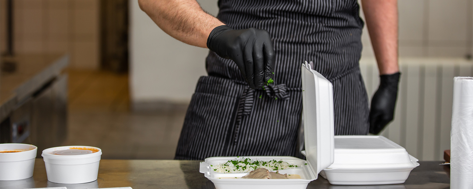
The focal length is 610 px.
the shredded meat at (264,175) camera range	1.2 m
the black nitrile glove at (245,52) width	0.1 m
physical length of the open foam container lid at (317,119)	0.2 m
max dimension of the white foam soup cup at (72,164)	0.1 m
